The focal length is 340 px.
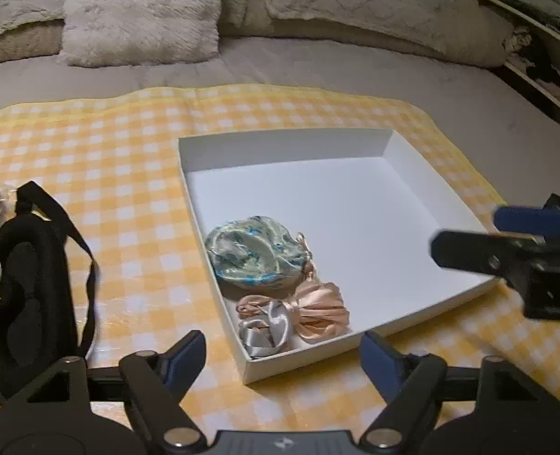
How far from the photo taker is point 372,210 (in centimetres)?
41.9

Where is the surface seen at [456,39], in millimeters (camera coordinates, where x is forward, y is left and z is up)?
(1074, -688, 761)

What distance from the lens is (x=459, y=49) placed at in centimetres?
108.4

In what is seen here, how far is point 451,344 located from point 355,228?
0.552 feet

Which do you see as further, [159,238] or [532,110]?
[532,110]

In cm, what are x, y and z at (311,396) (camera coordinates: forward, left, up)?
(24.6, -2.5, -13.2)

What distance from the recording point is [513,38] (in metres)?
1.140

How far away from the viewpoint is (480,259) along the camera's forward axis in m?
0.129

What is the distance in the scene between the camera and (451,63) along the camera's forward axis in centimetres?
111.8

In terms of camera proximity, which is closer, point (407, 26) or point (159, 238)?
point (159, 238)

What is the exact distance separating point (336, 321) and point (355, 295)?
0.064 metres

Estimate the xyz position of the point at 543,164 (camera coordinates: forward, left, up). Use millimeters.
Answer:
(718, -711, 189)

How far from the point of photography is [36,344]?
0.679 feet

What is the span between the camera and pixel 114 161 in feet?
1.315

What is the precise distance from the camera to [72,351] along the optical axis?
0.222 m

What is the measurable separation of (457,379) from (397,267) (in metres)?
0.290

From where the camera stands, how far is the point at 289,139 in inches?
16.98

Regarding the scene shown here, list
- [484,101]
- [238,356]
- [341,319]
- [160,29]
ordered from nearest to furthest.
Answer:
[238,356] → [341,319] → [160,29] → [484,101]

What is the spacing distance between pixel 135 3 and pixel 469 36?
1.243 m

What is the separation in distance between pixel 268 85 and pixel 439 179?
1.162 feet

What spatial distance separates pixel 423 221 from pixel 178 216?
12.05 inches

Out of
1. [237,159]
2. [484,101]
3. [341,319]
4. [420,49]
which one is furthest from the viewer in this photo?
[420,49]

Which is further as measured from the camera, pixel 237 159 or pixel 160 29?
pixel 160 29
